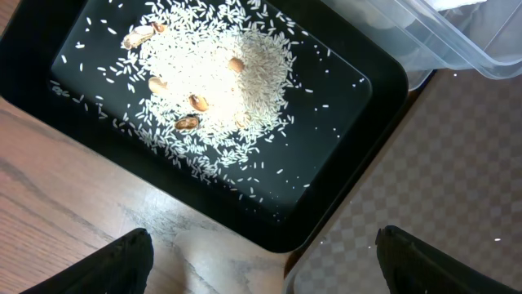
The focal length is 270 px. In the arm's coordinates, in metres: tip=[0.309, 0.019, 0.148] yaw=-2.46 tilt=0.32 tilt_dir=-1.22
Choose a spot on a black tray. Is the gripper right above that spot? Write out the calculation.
Black tray: pixel (327, 158)
Spot straight below the gripper: (243, 158)
Offset right in the image ≈ 0.080 m
Offset up in the image ≈ 0.000 m
Image right, in the arm's axes = (cos(yaw), sin(yaw)) = (cos(-2.46), sin(-2.46)) = (-0.777, -0.630)
Image up, in the arm's axes = (-sin(yaw), cos(yaw)) = (0.630, -0.777)
Move = offset right × image right + offset up × image up = 0.080 × (-0.777, -0.630) + 0.000 × (0.630, -0.777) = (-0.062, -0.050) m
New position = tip + move = (0.309, 0.019) + (-0.062, -0.050) = (0.247, -0.031) m
Distance to move = √((-0.062)² + (-0.050)²) = 0.080 m
Lined up (within 0.02 m)? 0.080 ≥ 0.02, so no
